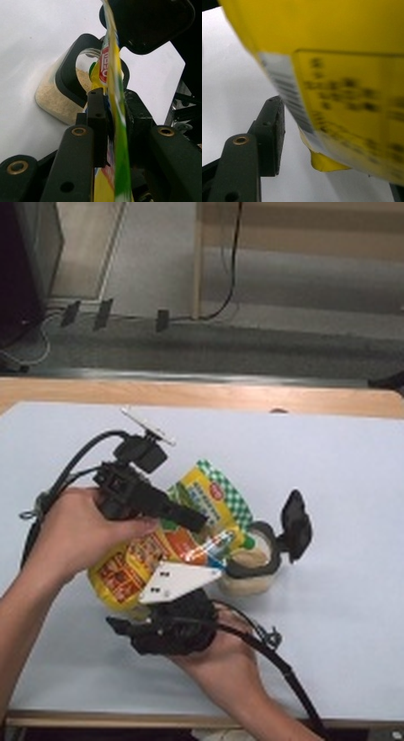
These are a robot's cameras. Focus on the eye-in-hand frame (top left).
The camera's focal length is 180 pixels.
Out of the spot at pixel <11, 58> and the spot at pixel <70, 52>, closest to the camera is the spot at pixel <70, 52>.
Measured in 3D, the distance from the spot at pixel <22, 41> to the spot at pixel <9, 74> is 4.9cm.
The front-to-back separation from the spot at pixel <166, 34> back to the spot at pixel <67, 25> is 9.6cm.
The additional distance from the camera to the spot at pixel <184, 44>, beyond the spot at pixel <22, 41>, is 97.7cm.
The depth of the spot at pixel <9, 74> is 21.2cm.
A string stretched from the spot at pixel <184, 44> to the spot at pixel <166, 34> would measure 116.6cm.
